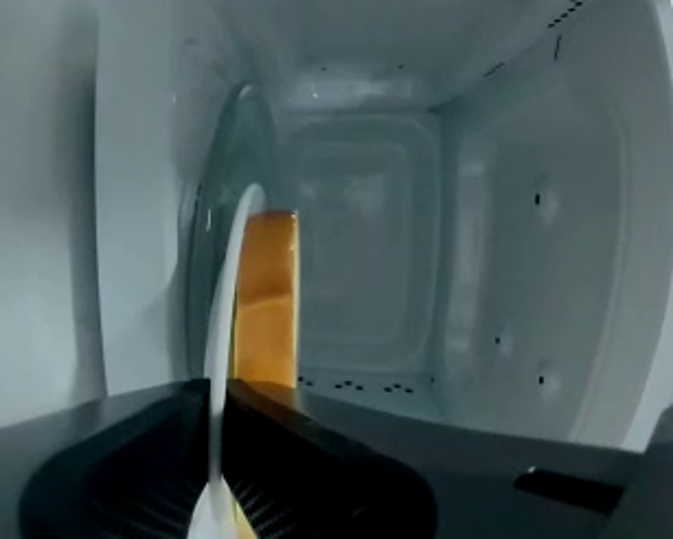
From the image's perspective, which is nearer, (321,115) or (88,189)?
(88,189)

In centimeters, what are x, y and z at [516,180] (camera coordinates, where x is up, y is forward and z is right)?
(6.1, 24.8, 13.7)

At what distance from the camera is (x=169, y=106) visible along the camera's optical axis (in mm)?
86

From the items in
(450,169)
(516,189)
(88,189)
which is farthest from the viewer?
(450,169)

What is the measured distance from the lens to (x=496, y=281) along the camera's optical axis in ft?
0.939

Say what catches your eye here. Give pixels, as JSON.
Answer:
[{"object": "white plate", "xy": [226, 312]}]

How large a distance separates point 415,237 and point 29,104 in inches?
13.61

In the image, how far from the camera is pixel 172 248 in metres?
0.099

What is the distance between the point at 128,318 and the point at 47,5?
0.384ft

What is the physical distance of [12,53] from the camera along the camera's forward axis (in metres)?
0.052

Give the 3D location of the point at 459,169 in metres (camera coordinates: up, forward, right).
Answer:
(0.091, 0.321, 0.121)

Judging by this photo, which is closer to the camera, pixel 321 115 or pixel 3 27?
pixel 3 27

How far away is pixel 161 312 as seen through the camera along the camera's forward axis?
0.332 feet

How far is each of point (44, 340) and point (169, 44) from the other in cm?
11.3

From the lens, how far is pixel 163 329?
10.3cm

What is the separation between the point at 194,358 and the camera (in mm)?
126

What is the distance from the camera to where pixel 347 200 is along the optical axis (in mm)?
346

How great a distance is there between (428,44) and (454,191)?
0.529 feet
